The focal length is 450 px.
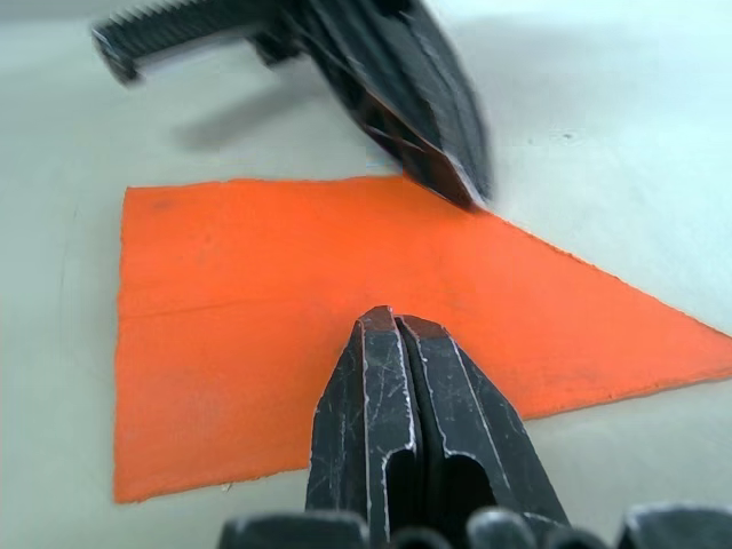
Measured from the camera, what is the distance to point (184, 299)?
0.109 meters

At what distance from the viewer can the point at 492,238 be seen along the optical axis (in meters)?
0.121

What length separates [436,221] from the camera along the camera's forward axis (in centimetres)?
12.5

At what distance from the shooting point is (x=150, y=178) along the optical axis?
0.133 metres

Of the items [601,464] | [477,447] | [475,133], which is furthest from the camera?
[475,133]

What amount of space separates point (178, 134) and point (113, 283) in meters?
0.057

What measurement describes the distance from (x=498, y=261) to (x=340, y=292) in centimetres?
4.2

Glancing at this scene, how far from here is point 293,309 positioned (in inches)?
4.27

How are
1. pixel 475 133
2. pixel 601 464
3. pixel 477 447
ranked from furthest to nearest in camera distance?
pixel 475 133
pixel 601 464
pixel 477 447

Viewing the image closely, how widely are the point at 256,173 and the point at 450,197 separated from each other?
0.058 metres

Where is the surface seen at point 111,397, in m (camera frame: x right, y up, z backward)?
(-0.055, -0.027, -0.096)

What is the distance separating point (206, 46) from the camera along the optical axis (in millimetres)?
125

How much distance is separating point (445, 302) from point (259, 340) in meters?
0.045

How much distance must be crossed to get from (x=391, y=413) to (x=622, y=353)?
6.6cm

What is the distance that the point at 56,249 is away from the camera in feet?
0.388

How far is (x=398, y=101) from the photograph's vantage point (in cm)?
11.9

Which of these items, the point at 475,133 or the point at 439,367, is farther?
the point at 475,133

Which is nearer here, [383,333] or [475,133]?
[383,333]

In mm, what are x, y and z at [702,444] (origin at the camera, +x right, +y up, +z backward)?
(69, -36, -91)

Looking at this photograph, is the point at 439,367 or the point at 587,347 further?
the point at 587,347

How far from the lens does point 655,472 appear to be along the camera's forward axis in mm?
89

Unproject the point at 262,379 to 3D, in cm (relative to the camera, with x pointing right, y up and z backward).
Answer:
(-2.3, -2.4, -9.8)
